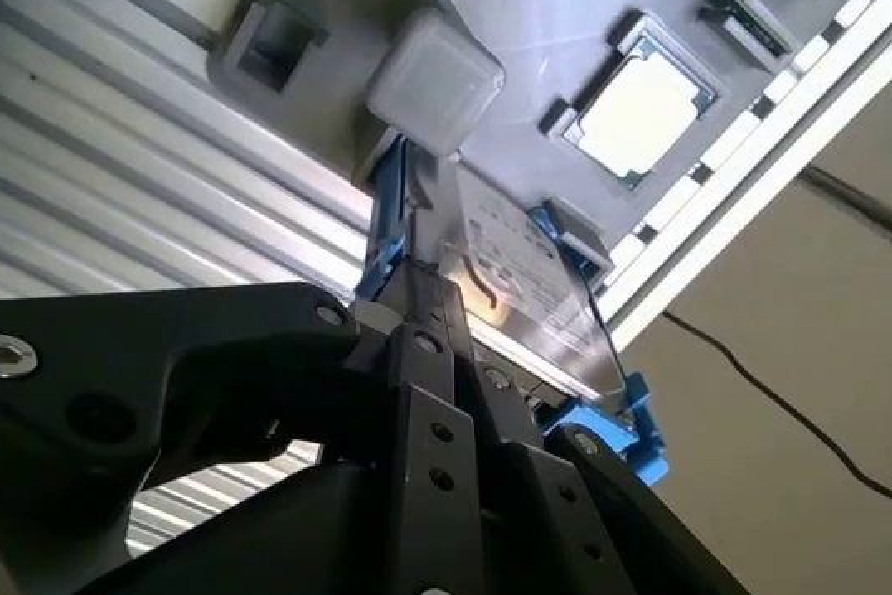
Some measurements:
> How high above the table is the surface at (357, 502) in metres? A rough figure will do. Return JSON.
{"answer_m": 0.25}
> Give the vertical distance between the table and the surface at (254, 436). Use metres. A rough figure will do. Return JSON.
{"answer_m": 0.23}
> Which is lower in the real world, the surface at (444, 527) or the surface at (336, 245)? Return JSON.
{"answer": "surface at (336, 245)"}
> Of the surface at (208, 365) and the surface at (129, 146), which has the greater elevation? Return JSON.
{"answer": "surface at (208, 365)"}
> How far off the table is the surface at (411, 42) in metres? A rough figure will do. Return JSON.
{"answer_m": 0.14}
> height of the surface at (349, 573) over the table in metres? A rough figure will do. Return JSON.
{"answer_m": 0.26}
